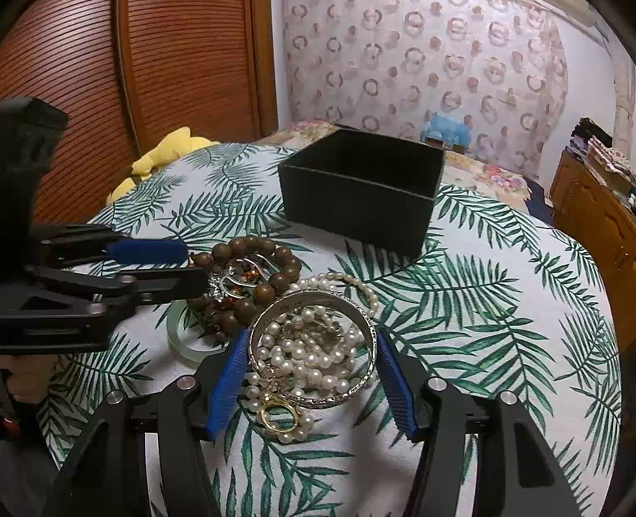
viewer distance to the yellow plush toy (inches) ... 23
range the spot at pixel column 177, row 407 to the spot at pixel column 246, row 298 (inches) ... 4
the spot at pixel column 514, row 368 to the spot at pixel column 440, row 133 dist (inches) ... 77
pixel of the open black box ... column 355, row 205
